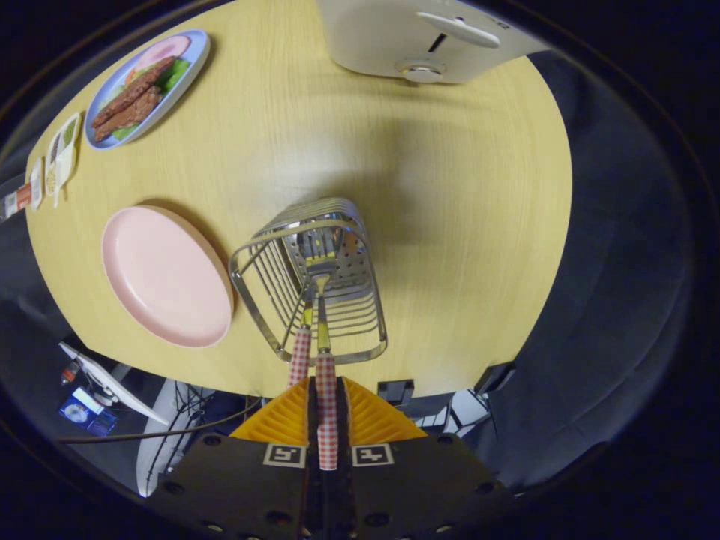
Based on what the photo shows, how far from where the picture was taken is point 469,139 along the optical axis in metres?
0.165

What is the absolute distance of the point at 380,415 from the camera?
0.299 feet

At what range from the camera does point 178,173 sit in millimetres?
167

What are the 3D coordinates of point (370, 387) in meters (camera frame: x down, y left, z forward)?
(0.193, -0.019, 0.309)

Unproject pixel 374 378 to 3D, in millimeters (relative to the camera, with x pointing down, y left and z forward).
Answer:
(168, -24, 298)

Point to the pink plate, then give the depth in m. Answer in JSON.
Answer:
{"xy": [165, 276], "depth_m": 0.215}

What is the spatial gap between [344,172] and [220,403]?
55.38 inches

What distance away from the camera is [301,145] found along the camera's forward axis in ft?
0.552

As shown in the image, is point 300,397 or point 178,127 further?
point 178,127

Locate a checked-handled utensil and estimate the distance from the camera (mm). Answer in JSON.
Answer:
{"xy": [327, 409], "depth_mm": 106}

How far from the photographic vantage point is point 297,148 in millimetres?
169

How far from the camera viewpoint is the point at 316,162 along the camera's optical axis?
176mm

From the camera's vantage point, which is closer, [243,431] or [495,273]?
[243,431]

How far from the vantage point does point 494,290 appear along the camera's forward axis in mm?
234

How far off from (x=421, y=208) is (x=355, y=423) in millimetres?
183

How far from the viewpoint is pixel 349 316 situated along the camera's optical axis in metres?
0.247

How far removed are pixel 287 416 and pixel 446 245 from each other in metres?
0.195

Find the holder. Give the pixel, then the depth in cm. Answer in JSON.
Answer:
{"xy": [353, 264], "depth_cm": 19.6}

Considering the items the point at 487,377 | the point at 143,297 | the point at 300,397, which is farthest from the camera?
the point at 487,377

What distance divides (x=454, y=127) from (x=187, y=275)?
31.7cm
